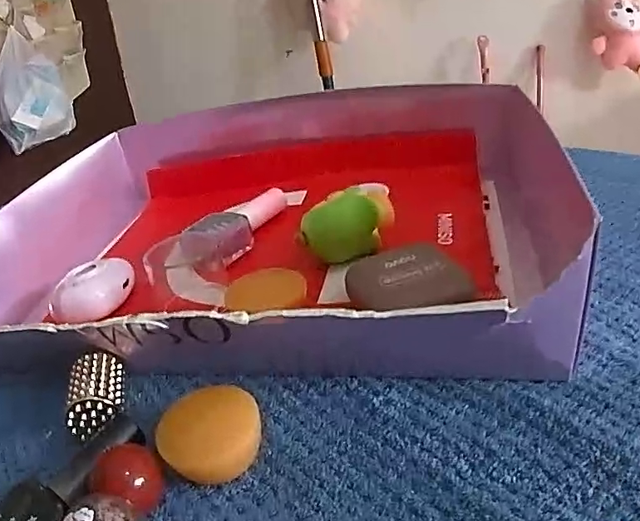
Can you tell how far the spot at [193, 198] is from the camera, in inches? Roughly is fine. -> 15 inches, roughly.
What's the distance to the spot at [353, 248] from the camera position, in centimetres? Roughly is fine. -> It's 25 centimetres away.
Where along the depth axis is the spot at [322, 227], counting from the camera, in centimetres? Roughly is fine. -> Close to 25 centimetres.
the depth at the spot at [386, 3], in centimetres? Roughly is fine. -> It's 123 centimetres away.
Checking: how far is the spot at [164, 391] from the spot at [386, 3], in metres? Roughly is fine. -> My estimate is 1.29 metres.
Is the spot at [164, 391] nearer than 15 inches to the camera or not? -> Yes
